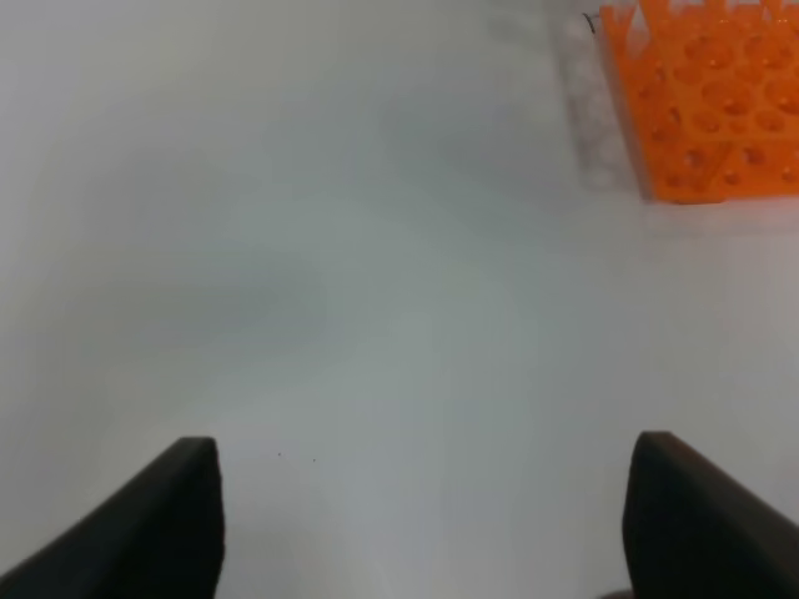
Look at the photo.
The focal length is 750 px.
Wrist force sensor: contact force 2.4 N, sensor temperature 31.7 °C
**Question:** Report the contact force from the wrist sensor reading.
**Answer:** It is 2.4 N.

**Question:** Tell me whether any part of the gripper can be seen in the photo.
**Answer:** Yes, dark gripper fingers show at the bottom corners.

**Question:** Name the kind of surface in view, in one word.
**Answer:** Tabletop

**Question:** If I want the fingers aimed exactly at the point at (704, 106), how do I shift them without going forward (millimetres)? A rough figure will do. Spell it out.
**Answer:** one hundred fifty-nine millimetres right; twelve millimetres up

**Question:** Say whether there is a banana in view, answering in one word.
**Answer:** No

